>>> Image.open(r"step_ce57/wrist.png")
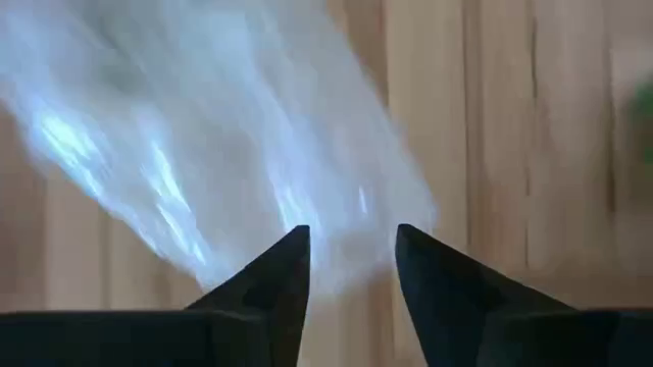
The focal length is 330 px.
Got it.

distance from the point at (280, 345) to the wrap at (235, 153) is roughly 21 cm
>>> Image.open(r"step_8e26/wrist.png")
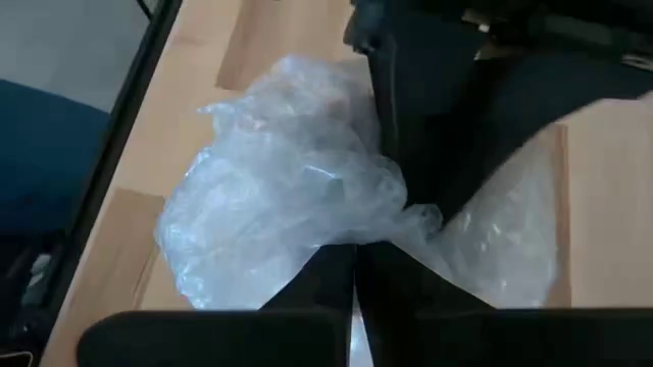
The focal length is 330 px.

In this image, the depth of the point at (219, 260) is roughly 10 cm.
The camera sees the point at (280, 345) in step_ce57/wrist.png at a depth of 6 cm.
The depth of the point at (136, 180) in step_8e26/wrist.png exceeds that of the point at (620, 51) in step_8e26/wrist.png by 14 cm.
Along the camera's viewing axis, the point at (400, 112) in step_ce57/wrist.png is 28 cm out.
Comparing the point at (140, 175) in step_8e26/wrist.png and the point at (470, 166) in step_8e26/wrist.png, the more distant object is the point at (140, 175) in step_8e26/wrist.png.
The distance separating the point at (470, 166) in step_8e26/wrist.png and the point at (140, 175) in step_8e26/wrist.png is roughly 20 cm.
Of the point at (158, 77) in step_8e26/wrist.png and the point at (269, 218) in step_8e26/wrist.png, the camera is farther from the point at (158, 77) in step_8e26/wrist.png.
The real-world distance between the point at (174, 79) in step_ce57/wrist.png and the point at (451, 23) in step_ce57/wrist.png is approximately 24 cm.
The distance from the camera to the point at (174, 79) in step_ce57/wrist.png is 25 cm.
